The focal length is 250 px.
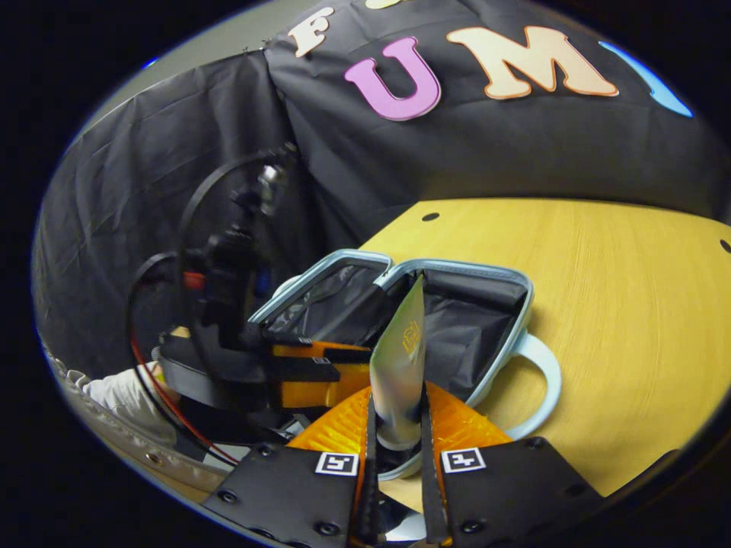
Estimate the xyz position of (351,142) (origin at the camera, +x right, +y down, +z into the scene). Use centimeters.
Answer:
(-6.6, -53.2, 75.5)

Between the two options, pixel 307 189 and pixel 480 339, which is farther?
pixel 307 189

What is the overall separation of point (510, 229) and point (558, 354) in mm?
363

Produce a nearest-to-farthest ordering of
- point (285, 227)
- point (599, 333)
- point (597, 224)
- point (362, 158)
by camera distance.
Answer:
1. point (599, 333)
2. point (597, 224)
3. point (362, 158)
4. point (285, 227)

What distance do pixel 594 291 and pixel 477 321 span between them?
212 millimetres

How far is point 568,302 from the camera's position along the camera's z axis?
0.27m

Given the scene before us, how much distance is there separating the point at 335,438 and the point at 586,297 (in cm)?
39.9

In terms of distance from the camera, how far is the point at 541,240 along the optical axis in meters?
0.41

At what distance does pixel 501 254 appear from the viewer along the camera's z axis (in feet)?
1.44

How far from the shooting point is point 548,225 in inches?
17.04

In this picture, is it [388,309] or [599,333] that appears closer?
[599,333]

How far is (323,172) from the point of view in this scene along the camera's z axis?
36.82 inches

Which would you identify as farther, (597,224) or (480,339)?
(597,224)

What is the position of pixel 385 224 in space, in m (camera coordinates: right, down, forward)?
(0.077, -0.221, 0.944)

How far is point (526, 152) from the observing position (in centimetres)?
44.8

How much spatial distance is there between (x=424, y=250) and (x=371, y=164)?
1.447 feet

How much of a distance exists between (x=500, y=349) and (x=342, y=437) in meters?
0.26

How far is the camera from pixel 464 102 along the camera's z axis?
0.45 m

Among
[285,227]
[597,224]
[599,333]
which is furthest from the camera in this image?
[285,227]

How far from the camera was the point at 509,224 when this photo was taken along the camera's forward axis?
50.0 cm

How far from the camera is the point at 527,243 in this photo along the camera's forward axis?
0.42 m

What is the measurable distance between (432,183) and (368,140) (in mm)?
277

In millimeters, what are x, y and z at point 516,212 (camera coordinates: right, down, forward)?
(384, -186, 522)
